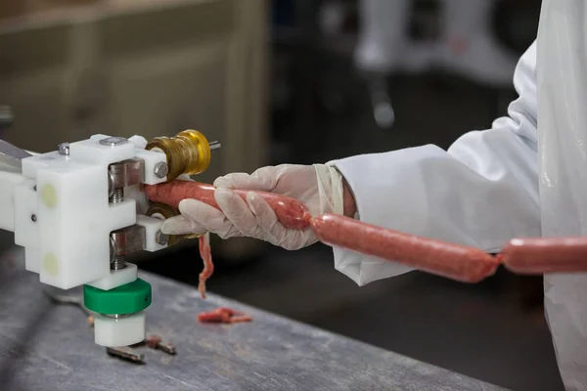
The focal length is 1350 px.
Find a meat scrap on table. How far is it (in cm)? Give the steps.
Location: (223, 317)
Opposite edges: (198, 316), (251, 318)
Span in pixels = √((251 - 198)² + (318 - 316)²) = 53 px
Actual span ≈ 5.8 cm
Distance = focal length · actual span / span in pixels = 1350 · 5.8 / 53 = 147.7 cm
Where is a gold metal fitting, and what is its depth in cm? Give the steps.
Location: (184, 152)
Opposite edges: (147, 145), (209, 158)
Span in pixels = √((209 - 147)² + (158 - 145)²) = 63 px
Actual span ≈ 5.8 cm
Distance = focal length · actual span / span in pixels = 1350 · 5.8 / 63 = 124.3 cm
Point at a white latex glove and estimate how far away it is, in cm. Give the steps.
Location: (257, 209)
Opposite edges: (161, 227), (341, 188)
Span in pixels = √((341 - 161)² + (227 - 188)²) = 184 px
Actual span ≈ 17.2 cm
Distance = focal length · actual span / span in pixels = 1350 · 17.2 / 184 = 126.2 cm
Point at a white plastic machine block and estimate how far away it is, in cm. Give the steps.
Location: (76, 211)
Opposite edges: (68, 287), (86, 141)
Span in pixels = √((86 - 68)² + (287 - 141)²) = 147 px
Actual span ≈ 12.7 cm
Distance = focal length · actual span / span in pixels = 1350 · 12.7 / 147 = 116.6 cm
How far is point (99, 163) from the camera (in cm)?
116.6
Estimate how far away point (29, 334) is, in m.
1.41
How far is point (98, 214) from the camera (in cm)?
117.3
